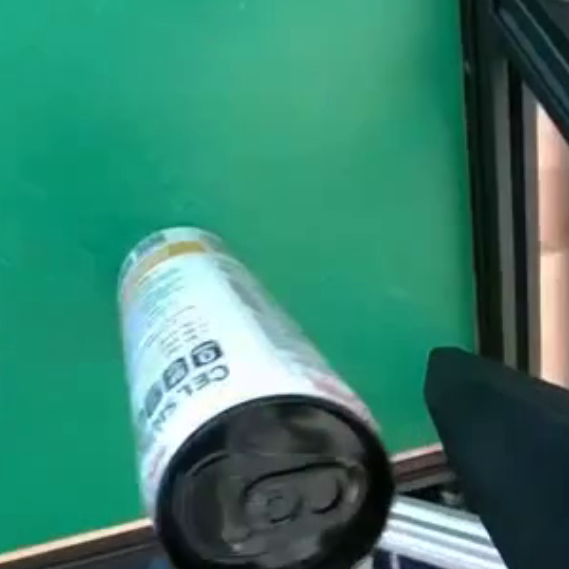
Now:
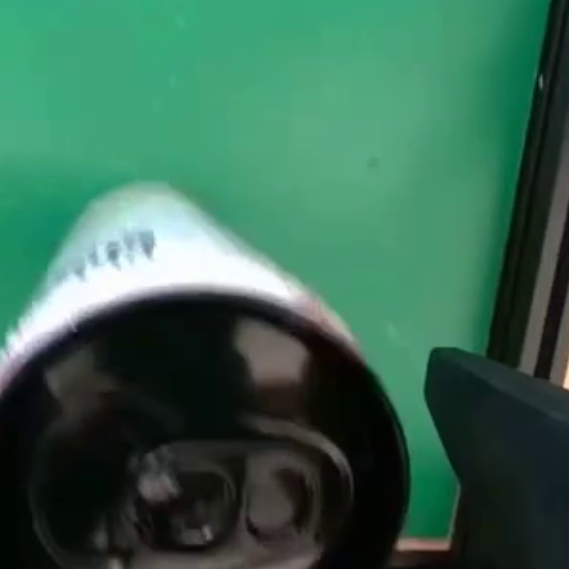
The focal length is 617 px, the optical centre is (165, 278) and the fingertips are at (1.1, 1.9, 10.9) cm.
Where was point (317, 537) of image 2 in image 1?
[349, 506]
